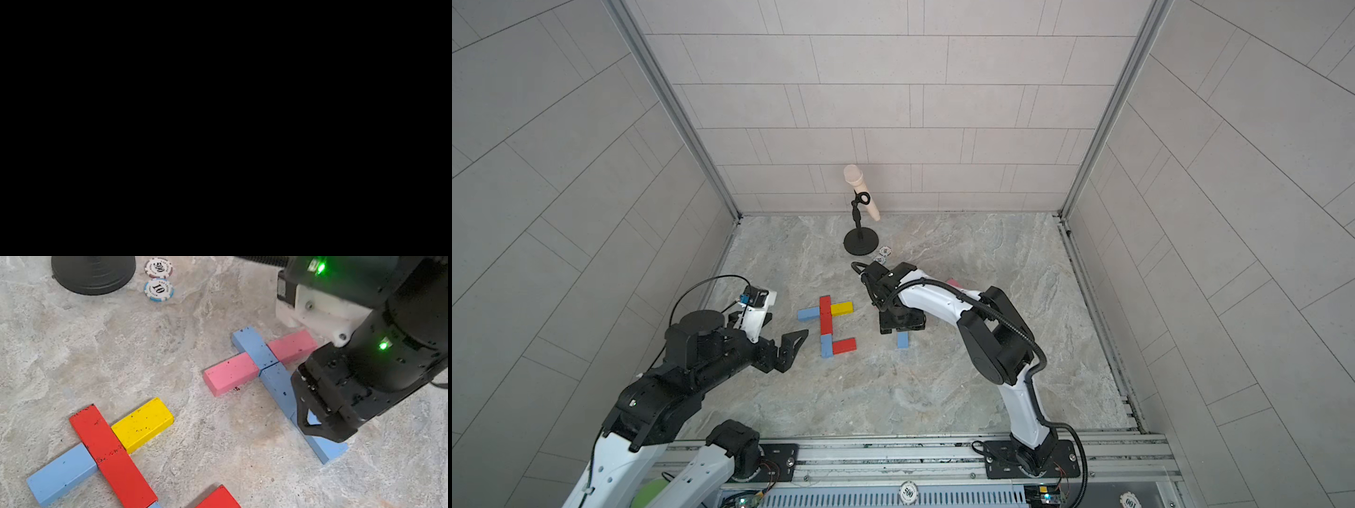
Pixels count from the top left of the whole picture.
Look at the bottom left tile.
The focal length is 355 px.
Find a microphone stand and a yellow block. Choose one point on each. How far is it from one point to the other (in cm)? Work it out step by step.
Microphone stand: at (93, 270), depth ~ 47.8 cm
Yellow block: at (143, 424), depth ~ 37.4 cm
Offset across the image ~ 20.2 cm
Depth offset = 47.8 - 37.4 = 10.4 cm
Total distance = sqrt(offset across the image**2 + depth offset**2) = sqrt(20.2**2 + 10.4**2) = 22.7 cm
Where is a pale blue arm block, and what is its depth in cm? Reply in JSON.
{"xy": [63, 477], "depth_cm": 33.6}
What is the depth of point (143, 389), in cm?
41.1
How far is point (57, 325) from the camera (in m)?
0.446
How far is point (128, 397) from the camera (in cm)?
40.4
